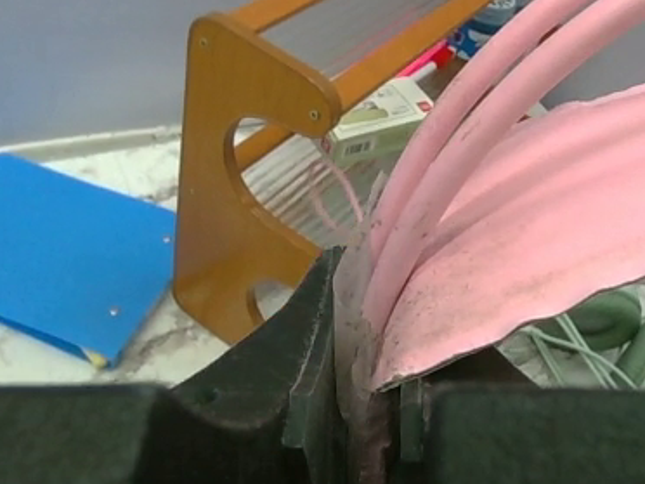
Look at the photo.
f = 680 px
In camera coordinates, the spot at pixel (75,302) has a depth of 61 centimeters.
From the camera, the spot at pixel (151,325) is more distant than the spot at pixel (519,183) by 52 centimeters.
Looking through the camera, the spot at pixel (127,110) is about 75 centimeters away.
